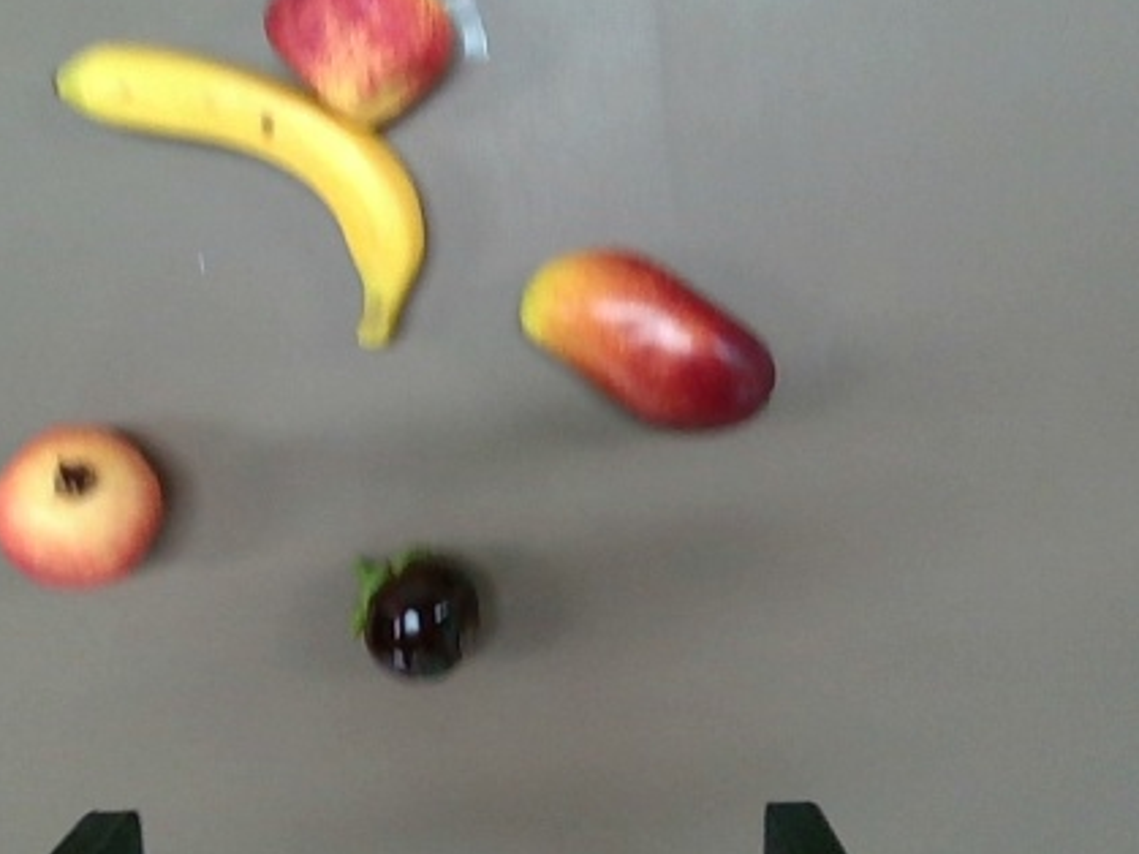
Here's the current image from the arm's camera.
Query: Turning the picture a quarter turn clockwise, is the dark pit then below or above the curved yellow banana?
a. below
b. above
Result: b.
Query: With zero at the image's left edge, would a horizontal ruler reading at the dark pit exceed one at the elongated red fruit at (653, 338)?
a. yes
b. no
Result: b.
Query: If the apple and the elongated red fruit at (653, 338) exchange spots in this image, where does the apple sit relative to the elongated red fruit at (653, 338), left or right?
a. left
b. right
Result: b.
